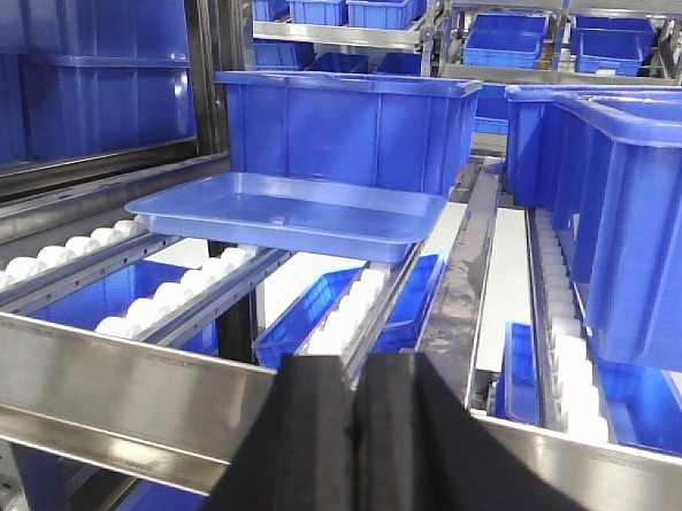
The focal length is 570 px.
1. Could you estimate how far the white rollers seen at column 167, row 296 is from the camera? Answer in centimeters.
48cm.
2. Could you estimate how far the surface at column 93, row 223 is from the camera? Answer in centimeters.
69cm.
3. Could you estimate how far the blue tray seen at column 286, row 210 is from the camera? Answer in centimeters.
75cm.
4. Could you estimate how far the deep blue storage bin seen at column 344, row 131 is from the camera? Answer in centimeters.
82cm.
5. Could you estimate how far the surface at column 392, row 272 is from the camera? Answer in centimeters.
57cm.
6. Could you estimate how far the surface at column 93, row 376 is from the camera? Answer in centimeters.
38cm.
